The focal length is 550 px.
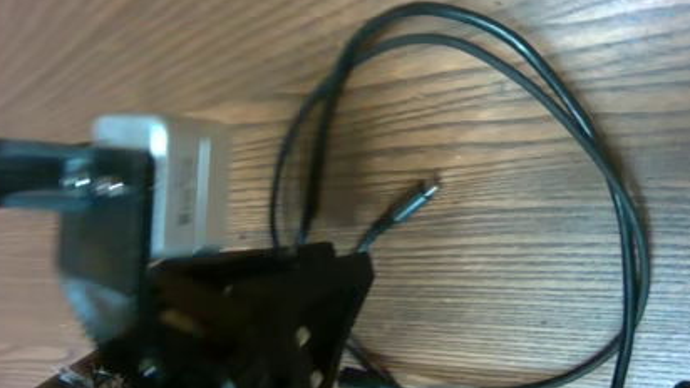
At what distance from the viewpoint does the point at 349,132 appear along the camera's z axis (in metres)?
0.27

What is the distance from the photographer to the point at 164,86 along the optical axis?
1.074ft

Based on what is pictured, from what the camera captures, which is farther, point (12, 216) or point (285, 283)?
point (12, 216)

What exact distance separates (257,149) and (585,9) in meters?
0.18

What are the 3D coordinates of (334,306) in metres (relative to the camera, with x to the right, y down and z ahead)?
(-0.004, 0.048, 0.232)

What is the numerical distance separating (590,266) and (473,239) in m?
0.05

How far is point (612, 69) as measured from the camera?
194 millimetres

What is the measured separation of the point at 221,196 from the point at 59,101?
27.6 centimetres

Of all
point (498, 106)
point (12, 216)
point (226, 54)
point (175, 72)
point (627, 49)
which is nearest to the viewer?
point (627, 49)

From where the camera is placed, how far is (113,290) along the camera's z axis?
163 mm

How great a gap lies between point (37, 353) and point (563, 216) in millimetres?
497

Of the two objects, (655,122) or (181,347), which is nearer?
(181,347)

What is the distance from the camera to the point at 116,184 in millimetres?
155

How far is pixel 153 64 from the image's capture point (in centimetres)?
32.7

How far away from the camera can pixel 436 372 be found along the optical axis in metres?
0.28

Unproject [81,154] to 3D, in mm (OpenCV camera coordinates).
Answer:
(-74, -11, 161)

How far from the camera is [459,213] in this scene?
0.804 feet

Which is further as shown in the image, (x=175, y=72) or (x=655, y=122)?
(x=175, y=72)

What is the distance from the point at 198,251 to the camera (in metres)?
0.17

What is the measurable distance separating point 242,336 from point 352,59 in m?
0.14

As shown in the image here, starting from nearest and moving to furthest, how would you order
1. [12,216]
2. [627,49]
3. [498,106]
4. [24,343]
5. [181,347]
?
[181,347] → [627,49] → [498,106] → [12,216] → [24,343]

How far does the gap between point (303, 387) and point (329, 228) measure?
0.11m

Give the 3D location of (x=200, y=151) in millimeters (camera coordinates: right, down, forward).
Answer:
(-41, -12, 160)
